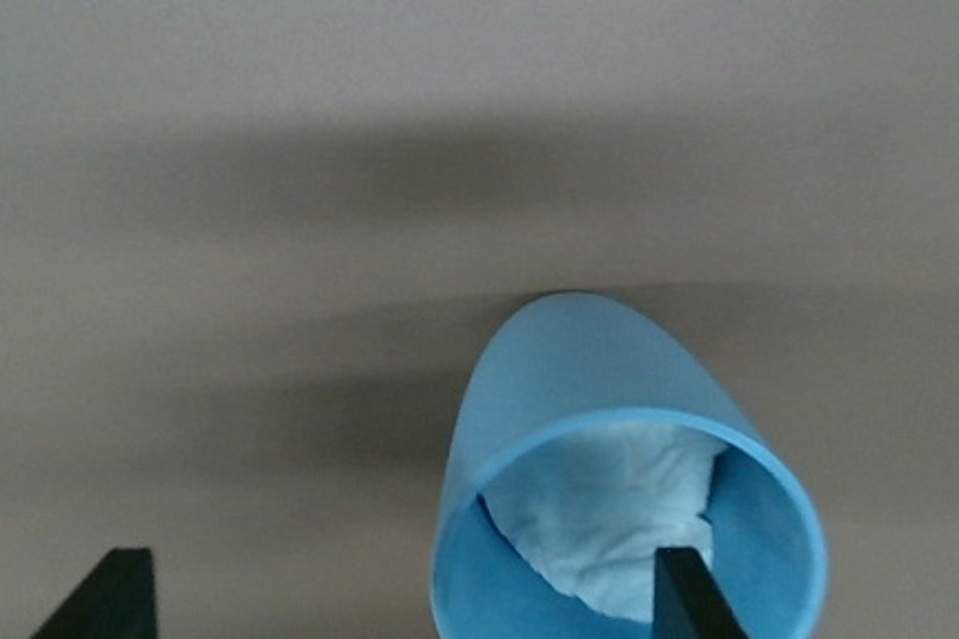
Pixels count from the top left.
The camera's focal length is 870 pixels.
Prompt: does the gripper need to shift right to line up with the cup at (599, 388)
Response: yes

Prompt: For the gripper to line up with the cup at (599, 388), what vertical move in the gripper's frame is needed, in cm?
Response: Should be 3 cm up.

Prompt: How far does the cup at (599, 388) lie from the point of view of this shot, in cm?
Response: I'd say 18 cm.

